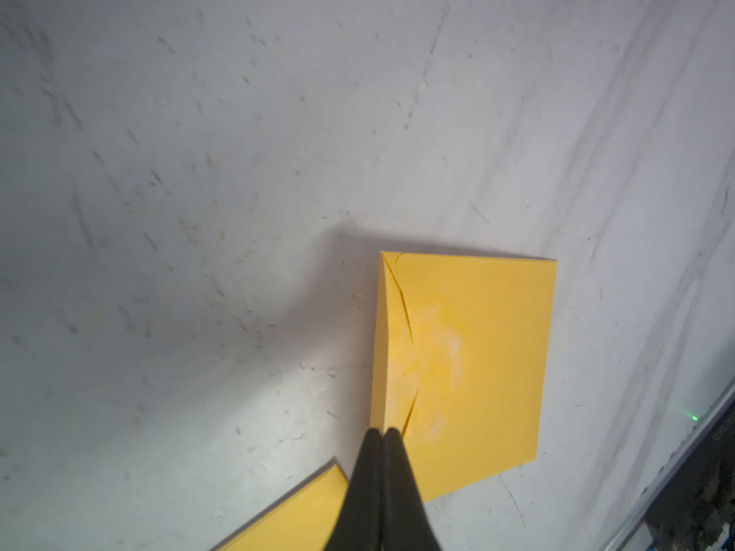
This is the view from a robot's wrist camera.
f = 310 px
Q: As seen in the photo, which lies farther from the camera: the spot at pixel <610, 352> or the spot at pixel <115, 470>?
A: The spot at pixel <610, 352>
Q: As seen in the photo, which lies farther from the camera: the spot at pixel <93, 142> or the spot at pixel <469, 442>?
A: The spot at pixel <469, 442>
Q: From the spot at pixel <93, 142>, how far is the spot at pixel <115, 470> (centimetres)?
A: 10.9 cm
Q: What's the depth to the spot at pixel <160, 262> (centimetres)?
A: 11.5 cm
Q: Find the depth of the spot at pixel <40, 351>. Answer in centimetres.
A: 10.9 cm
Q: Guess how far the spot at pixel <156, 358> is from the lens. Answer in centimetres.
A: 11.9 cm
